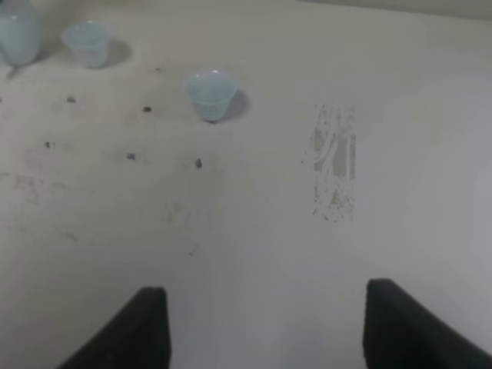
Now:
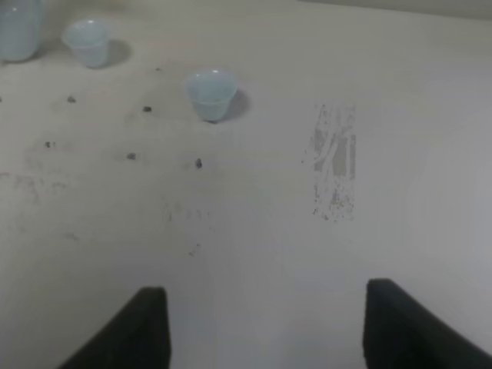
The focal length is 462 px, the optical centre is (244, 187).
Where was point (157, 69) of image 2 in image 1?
[157, 69]
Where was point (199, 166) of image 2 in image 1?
[199, 166]
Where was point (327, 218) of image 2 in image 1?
[326, 218]
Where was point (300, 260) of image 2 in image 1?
[300, 261]
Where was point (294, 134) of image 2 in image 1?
[294, 134]
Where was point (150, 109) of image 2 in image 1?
[150, 109]
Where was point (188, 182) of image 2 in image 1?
[188, 182]
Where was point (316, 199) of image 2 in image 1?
[316, 199]
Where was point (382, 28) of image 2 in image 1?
[383, 27]
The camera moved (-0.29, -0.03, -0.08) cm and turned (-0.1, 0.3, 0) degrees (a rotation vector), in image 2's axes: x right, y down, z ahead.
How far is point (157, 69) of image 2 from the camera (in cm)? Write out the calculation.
In image 1: (157, 69)
Lens distortion: small
Corrected for the turn = (157, 69) rotated by (0.1, -0.3, 0) degrees = (154, 68)
Parallax in x = 154 − 157 = -3 px, too small to triangulate
Depth by eye ≈ 59.9 cm
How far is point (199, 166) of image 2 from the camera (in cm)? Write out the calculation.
In image 1: (199, 166)
Lens distortion: small
Corrected for the turn = (199, 166) rotated by (0.1, -0.3, 0) degrees = (197, 165)
Parallax in x = 197 − 199 = -2 px, too small to triangulate
Depth by eye ≈ 49.4 cm
